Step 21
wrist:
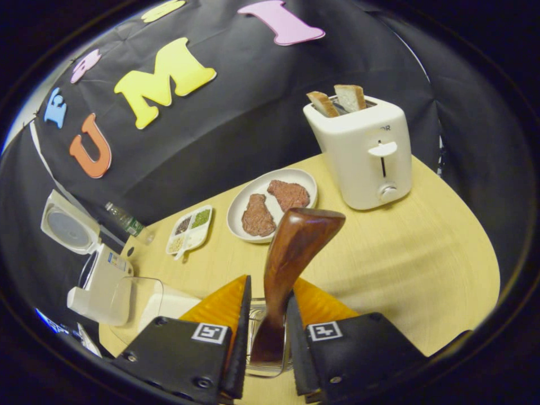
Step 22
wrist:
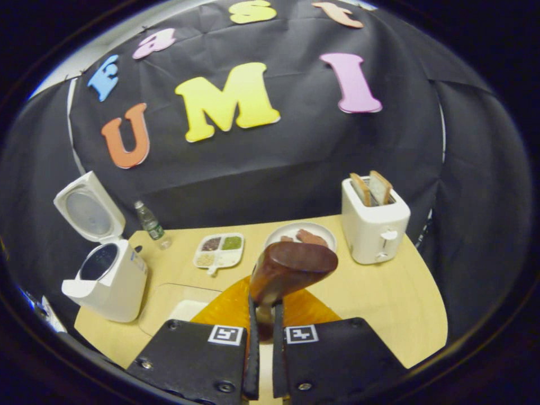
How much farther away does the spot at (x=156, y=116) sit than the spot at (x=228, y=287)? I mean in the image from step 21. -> 32.8 cm
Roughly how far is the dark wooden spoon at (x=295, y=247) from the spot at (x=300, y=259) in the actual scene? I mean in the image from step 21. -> 0.8 cm
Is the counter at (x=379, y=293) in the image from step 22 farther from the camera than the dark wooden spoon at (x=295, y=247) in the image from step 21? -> yes
